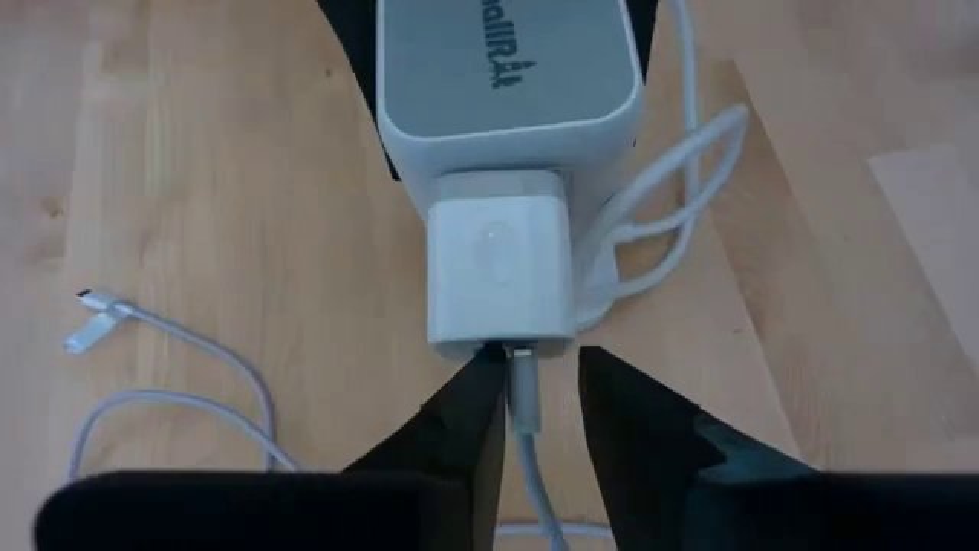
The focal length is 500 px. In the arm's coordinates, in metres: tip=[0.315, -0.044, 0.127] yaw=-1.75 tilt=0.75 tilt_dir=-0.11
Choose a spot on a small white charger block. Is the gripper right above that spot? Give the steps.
Small white charger block: at (502, 276)
Where the gripper would land: (538, 367)
Offset right in the picture ≈ -0.007 m
Offset up in the picture ≈ 0.015 m
Picture right, in the arm's axes = (cos(yaw), sin(yaw)) = (cos(-1.75), sin(-1.75)) = (-0.178, -0.984)
Picture up, in the arm's axes = (-sin(yaw), cos(yaw)) = (0.984, -0.178)
Move = offset right · picture right + offset up · picture up = -0.007 · (-0.178, -0.984) + 0.015 · (0.984, -0.178) = (0.016, 0.004) m
Target = tip + move = (0.315, -0.044) + (0.016, 0.004) = (0.331, -0.040) m
Length of the move = √(0.016² + 0.004²) = 0.016 m
Lined up (within 0.02 m)? 0.016 < 0.02, so yes
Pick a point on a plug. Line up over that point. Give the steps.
Plug: at (526, 401)
Where the gripper would land: (538, 367)
Offset right in the picture ≈ -0.003 m
Offset up in the picture ≈ -0.008 m
Picture right, in the arm's axes = (cos(yaw), sin(yaw)) = (cos(-1.75), sin(-1.75)) = (-0.178, -0.984)
Picture up, in the arm's axes = (-sin(yaw), cos(yaw)) = (0.984, -0.178)
Move = offset right · picture right + offset up · picture up = -0.003 · (-0.178, -0.984) + (-0.008) · (0.984, -0.178) = (-0.007, 0.004) m
Target = tip + move = (0.315, -0.044) + (-0.007, 0.004) = (0.308, -0.040) m
Length of the move = √((-0.007)² + 0.004²) = 0.008 m
Lined up before the move (within 0.02 m)? 0.008 < 0.02, so yes
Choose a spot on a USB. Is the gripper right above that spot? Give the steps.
USB: at (224, 409)
Where the gripper would land: (538, 367)
Offset right in the picture ≈ -0.141 m
Offset up in the picture ≈ 0.008 m, after correcting for the viewing angle (in raw pixels, the point is below the landing spot)
Picture right, in the arm's axes = (cos(yaw), sin(yaw)) = (cos(-1.75), sin(-1.75)) = (-0.178, -0.984)
Picture up, in the arm's axes = (-sin(yaw), cos(yaw)) = (0.984, -0.178)
Move = offset right · picture right + offset up · picture up = -0.141 · (-0.178, -0.984) + 0.008 · (0.984, -0.178) = (0.033, 0.137) m
Target = tip + move = (0.315, -0.044) + (0.033, 0.137) = (0.348, 0.093) m
Length of the move = √(0.033² + 0.137²) = 0.141 m
Lined up (within 0.02 m)? 0.141 ≥ 0.02, so no
